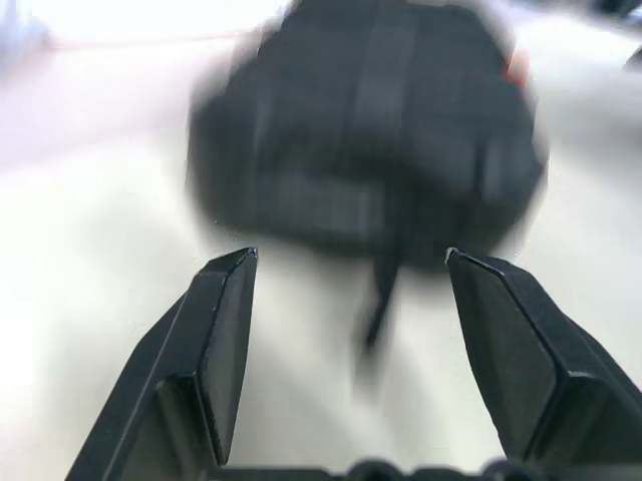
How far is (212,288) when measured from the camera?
2.88 inches

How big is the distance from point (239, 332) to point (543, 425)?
56 millimetres

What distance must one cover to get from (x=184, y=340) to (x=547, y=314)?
61 mm

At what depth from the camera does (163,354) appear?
0.062 meters

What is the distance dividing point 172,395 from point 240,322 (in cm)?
2.3

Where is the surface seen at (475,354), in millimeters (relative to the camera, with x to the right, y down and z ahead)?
(34, 24, 85)

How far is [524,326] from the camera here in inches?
2.64

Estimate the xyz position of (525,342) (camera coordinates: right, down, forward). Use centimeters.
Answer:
(3.5, 1.7, 6.7)

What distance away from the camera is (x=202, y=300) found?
7.1 cm

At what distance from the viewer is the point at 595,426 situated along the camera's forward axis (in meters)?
0.060

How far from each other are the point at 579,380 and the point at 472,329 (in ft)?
0.094

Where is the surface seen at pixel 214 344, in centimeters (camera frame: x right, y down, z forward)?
(-1.8, 1.7, 6.5)

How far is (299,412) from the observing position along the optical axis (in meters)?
0.124

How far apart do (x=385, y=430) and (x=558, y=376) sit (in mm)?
74

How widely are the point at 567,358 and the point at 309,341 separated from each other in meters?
0.092

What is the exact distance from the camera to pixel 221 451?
6.7cm

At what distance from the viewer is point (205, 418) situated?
62 mm

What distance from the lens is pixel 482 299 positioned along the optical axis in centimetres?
8.3
